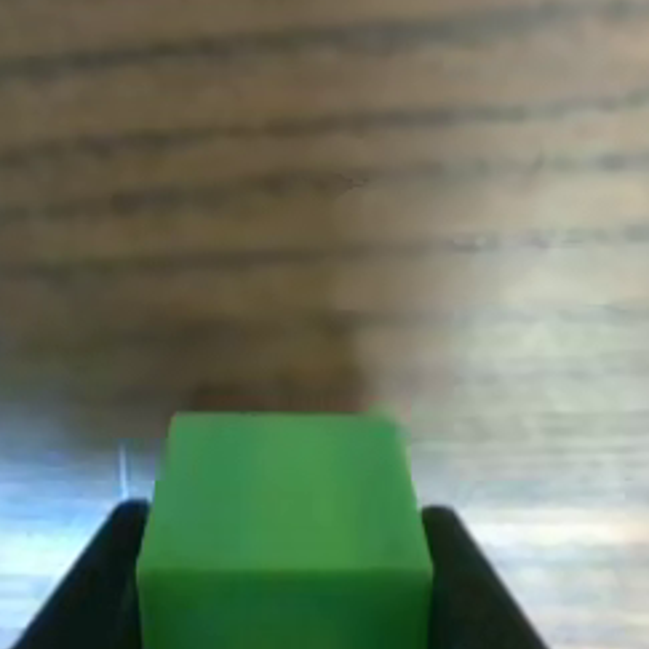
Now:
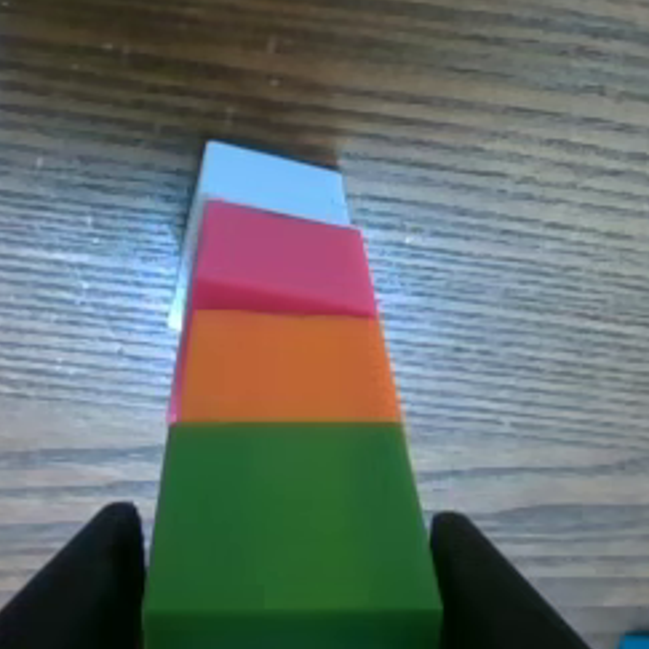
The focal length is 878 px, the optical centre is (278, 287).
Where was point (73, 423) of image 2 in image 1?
out of view
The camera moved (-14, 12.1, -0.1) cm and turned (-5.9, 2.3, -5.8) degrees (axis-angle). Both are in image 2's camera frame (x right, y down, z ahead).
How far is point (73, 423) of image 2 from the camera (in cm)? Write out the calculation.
Same point in image 1: out of view, so can't triangulate
Depth ≈ 18.9 cm
